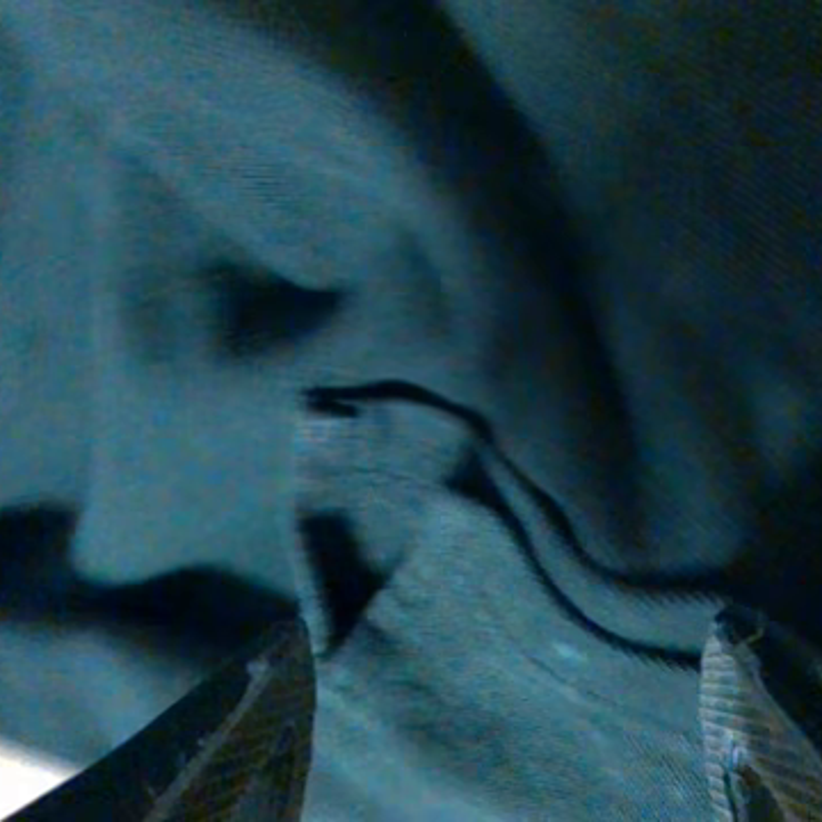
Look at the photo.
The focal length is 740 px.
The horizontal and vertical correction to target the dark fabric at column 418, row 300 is 1.4 cm to the left and 3.7 cm up.
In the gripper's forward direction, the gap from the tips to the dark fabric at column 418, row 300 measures 4.4 cm.
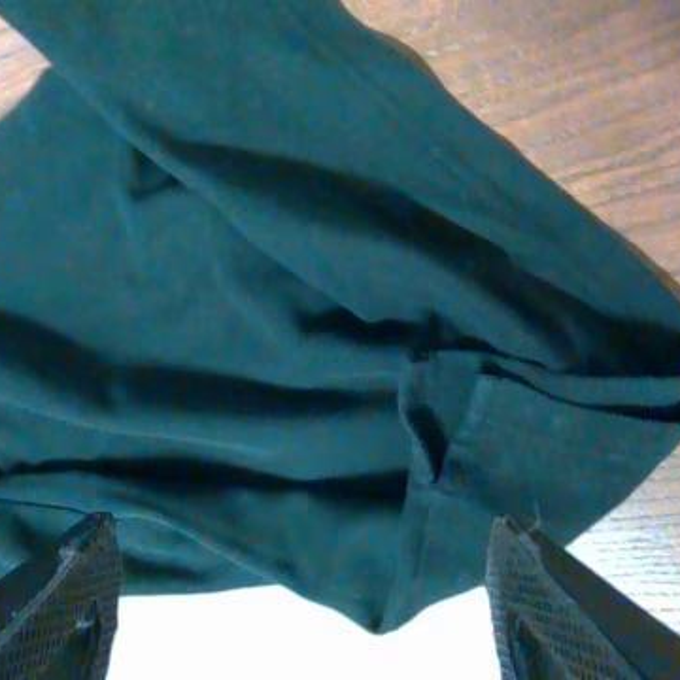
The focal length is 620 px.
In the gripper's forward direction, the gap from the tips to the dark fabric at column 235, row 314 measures 17.7 cm.
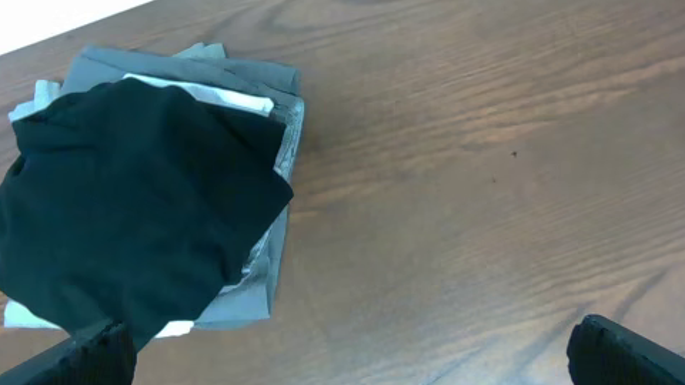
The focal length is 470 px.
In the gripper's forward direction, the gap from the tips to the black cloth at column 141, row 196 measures 21.5 cm.
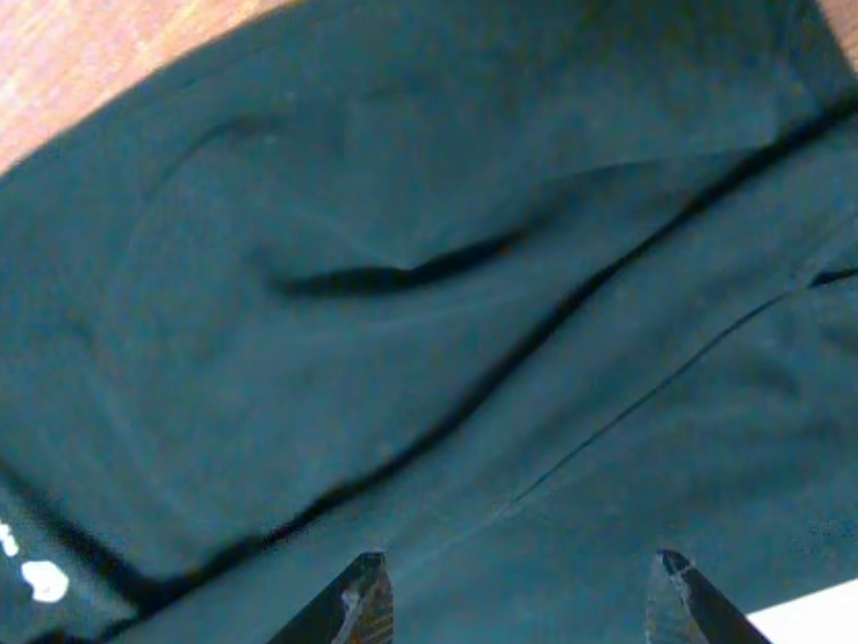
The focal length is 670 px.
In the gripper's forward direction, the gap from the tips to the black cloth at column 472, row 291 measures 17.0 cm.
